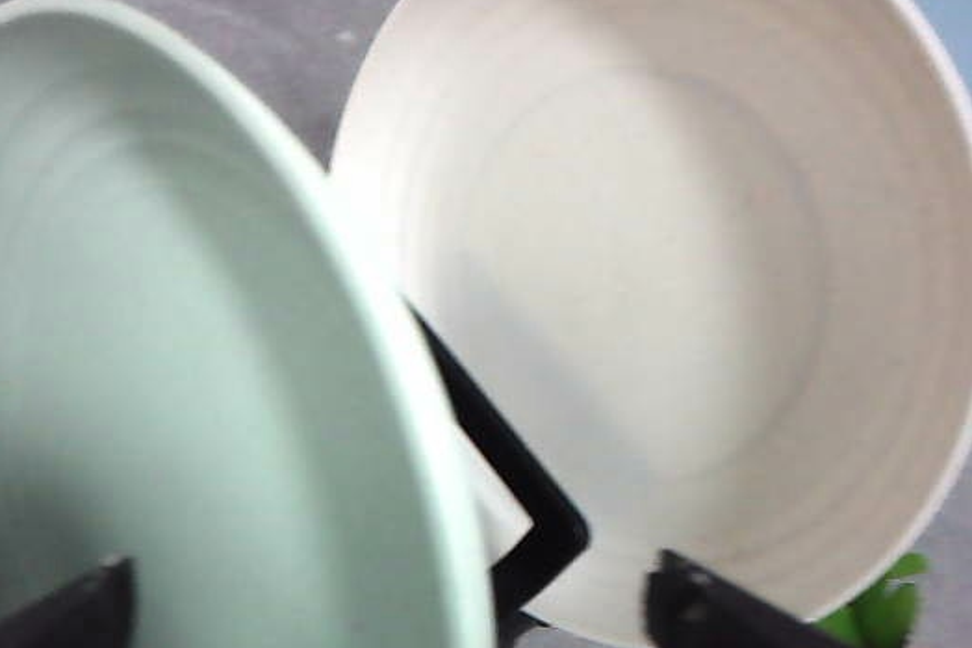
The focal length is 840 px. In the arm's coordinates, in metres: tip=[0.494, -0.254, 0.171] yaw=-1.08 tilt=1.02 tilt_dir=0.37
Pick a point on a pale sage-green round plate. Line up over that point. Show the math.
Pale sage-green round plate: at (151, 364)
Spot straight below the gripper: (393, 581)
Gap right in the picture ≈ -0.048 m
Gap up in the picture ≈ 0.060 m
Picture right, in the arm's axes = (cos(yaw), sin(yaw)) = (cos(-1.08), sin(-1.08)) = (0.471, -0.882)
Picture up, in the arm's axes = (-sin(yaw), cos(yaw)) = (0.882, 0.471)
Move = gap right × picture right + gap up × picture up = -0.048 × (0.471, -0.882) + 0.060 × (0.882, 0.471) = (0.030, 0.071) m
New position = tip + move = (0.494, -0.254) + (0.030, 0.071) = (0.524, -0.183) m
Length of the move = √(0.030² + 0.071²) = 0.077 m
Lined up to begin with (within 0.02 m)? 0.077 ≥ 0.02, so no
